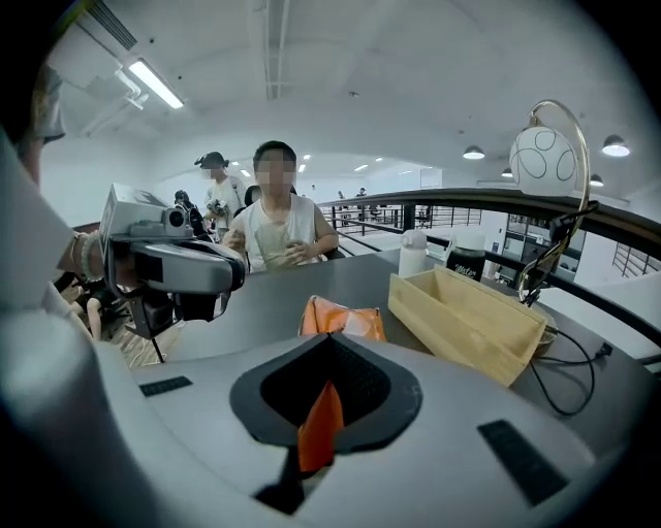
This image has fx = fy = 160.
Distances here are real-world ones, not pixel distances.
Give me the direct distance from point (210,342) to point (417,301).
That's roughly 0.367 m.

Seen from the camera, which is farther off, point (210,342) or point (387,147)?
Point (387,147) lies farther out.

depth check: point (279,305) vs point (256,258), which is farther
Point (256,258) sits farther back.

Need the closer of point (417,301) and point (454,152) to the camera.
Point (417,301) is closer to the camera.

